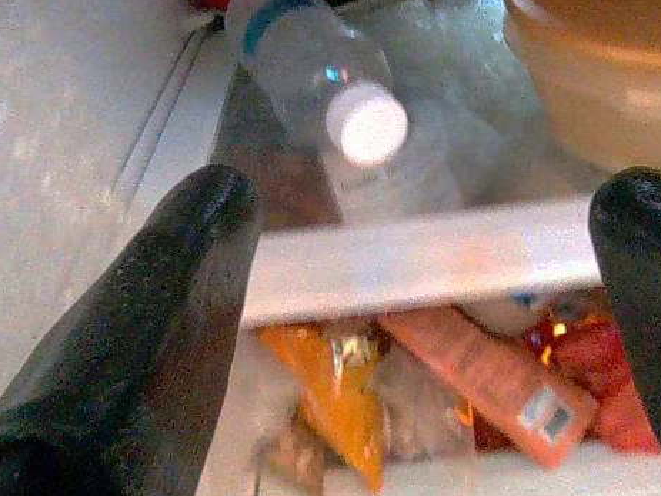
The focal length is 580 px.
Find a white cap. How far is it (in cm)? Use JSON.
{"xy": [366, 120], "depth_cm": 24.3}
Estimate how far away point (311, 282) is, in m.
0.211
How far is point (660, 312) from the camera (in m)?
0.080
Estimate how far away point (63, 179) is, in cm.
17.4
